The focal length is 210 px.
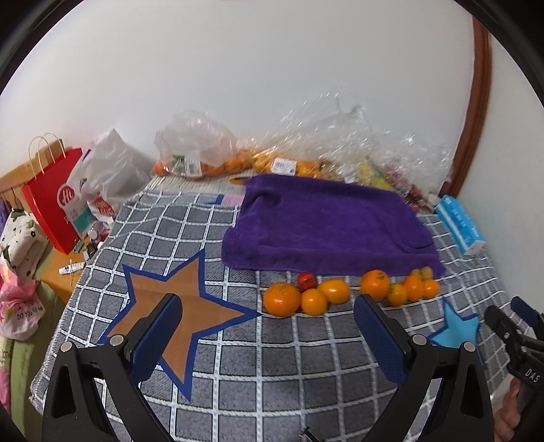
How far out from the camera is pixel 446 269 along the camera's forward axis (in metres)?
0.292

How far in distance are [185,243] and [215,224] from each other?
61mm

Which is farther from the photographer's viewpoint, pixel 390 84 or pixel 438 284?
pixel 390 84

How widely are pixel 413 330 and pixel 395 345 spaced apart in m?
0.229

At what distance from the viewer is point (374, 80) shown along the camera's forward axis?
382 mm

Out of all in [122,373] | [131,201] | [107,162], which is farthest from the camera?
[107,162]

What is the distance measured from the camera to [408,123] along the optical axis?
0.450m

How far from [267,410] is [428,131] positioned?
2.547 feet

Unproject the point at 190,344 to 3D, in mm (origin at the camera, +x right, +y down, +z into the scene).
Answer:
(-83, 116, 191)

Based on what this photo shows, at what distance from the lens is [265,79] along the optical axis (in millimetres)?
400

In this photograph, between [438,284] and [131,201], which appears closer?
[438,284]

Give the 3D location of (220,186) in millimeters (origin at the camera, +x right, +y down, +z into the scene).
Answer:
(-100, -104, 423)

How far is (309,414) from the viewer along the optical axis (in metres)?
0.146

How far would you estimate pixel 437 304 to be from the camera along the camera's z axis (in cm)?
24.4

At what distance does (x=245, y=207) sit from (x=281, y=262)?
113 mm

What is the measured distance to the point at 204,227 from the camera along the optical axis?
1.083 feet

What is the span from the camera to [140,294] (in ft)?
0.734

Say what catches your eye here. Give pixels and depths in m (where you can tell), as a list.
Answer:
- red paper bag (54, 201)
- purple towel (326, 224): 0.357 m
- blue tissue pack (459, 226)
